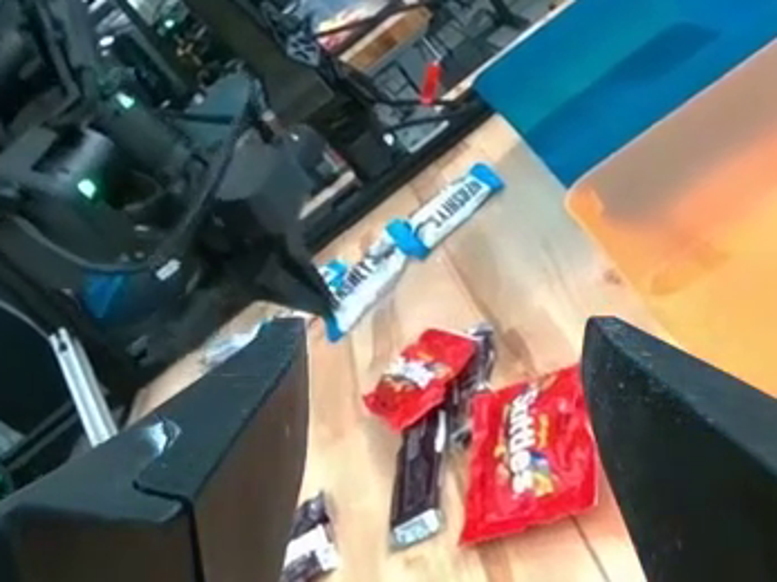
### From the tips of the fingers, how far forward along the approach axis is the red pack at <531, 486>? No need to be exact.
~16 centimetres

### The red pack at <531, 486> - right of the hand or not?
Yes

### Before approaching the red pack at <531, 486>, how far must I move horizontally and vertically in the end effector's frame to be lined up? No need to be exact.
Right 5 centimetres, down 15 centimetres

